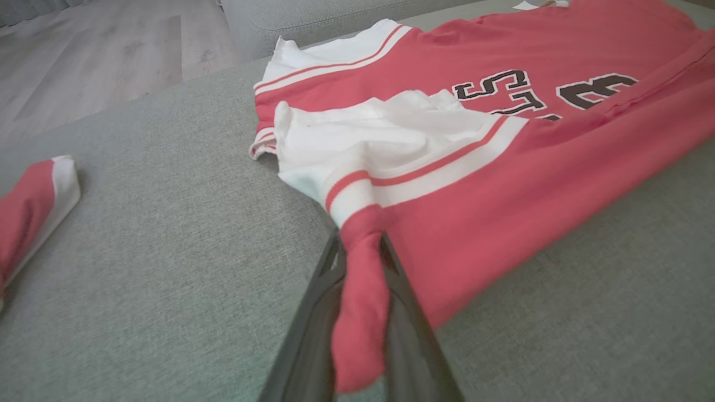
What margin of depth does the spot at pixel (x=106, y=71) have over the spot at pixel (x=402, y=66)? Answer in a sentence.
The range offset of the spot at pixel (x=106, y=71) beyond the spot at pixel (x=402, y=66) is 101.2 centimeters.
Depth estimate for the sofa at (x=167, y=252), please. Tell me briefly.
The sofa at (x=167, y=252) is at a depth of 14.5 centimeters.
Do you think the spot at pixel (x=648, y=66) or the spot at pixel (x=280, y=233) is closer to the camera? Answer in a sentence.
Of the spot at pixel (x=648, y=66) and the spot at pixel (x=280, y=233), nearest the camera position is the spot at pixel (x=280, y=233).
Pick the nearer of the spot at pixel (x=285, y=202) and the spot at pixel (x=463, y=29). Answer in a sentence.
Between the spot at pixel (x=285, y=202) and the spot at pixel (x=463, y=29), the one more in the foreground is the spot at pixel (x=285, y=202).
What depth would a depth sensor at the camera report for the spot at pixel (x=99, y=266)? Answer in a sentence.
Measured from the camera, the spot at pixel (x=99, y=266) is 14.3 centimeters away.
